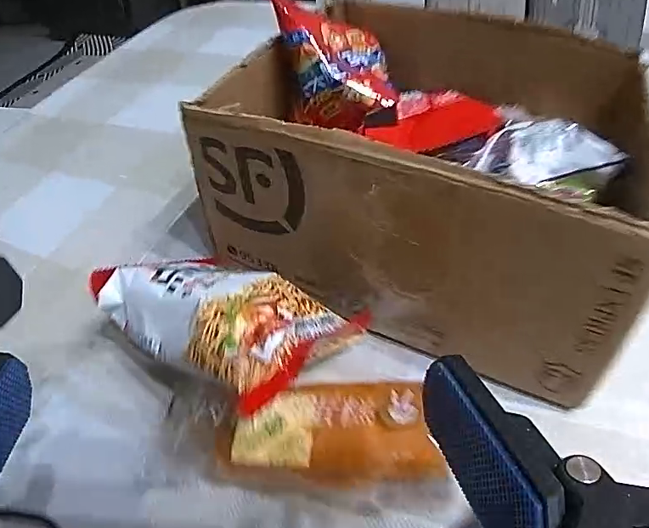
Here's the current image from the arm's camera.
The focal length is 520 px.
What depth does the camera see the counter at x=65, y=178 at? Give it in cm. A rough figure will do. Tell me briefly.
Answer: Roughly 42 cm.
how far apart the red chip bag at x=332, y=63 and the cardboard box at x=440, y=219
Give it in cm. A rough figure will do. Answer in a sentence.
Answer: I'd say 14 cm.
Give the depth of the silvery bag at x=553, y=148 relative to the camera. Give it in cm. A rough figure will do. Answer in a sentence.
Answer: It's roughly 25 cm from the lens.
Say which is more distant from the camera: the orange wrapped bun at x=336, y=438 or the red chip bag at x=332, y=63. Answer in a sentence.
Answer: It would be the red chip bag.
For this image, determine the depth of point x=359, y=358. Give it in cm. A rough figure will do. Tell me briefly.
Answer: 28 cm from the camera.
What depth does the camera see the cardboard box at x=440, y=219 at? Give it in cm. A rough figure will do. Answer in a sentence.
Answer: I'd estimate 20 cm.
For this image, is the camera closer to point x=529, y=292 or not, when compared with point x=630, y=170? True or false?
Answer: True
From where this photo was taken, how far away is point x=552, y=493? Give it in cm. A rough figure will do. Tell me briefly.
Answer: About 7 cm from the camera.
